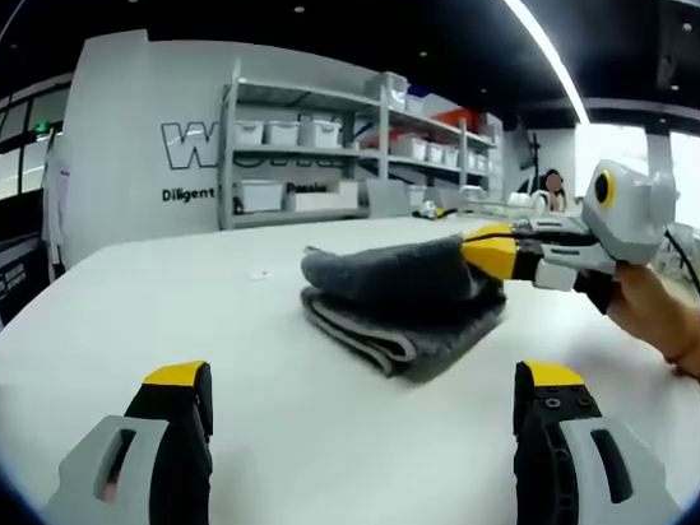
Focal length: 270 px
(1) delta depth the grey towel at pixel (x=399, y=307) vs the white table at pixel (x=267, y=428) (millimeters)? Digits only.
Solution: 110
(2) delta depth point (x=241, y=65) vs point (x=564, y=274) (millimeters)? Digits only.
Solution: 1946
(3) delta depth point (x=333, y=246) vs point (x=541, y=388) (millimeters)? Digits only.
Solution: 596
(4) delta depth point (x=431, y=144) vs point (x=145, y=184) (millimeters)? Digits only.
Solution: 1134
(5) How far is it from the grey towel at pixel (x=399, y=307) over to the white table at pixel (x=267, y=428) (millimeters)? Digits only.
Solution: 159
